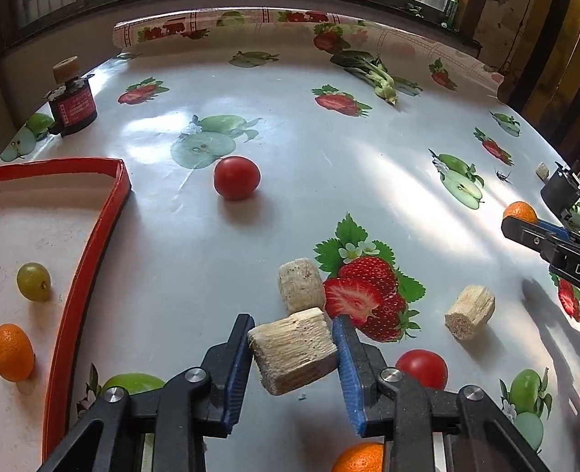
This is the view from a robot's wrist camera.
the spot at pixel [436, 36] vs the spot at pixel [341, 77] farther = The spot at pixel [436, 36].
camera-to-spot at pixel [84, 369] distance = 11.8 cm.
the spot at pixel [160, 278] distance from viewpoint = 16.1 cm.
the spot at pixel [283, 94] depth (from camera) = 32.3 cm.
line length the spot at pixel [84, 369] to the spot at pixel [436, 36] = 152.3 cm.
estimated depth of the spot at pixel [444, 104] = 40.9 cm.
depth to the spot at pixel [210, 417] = 6.3 cm.
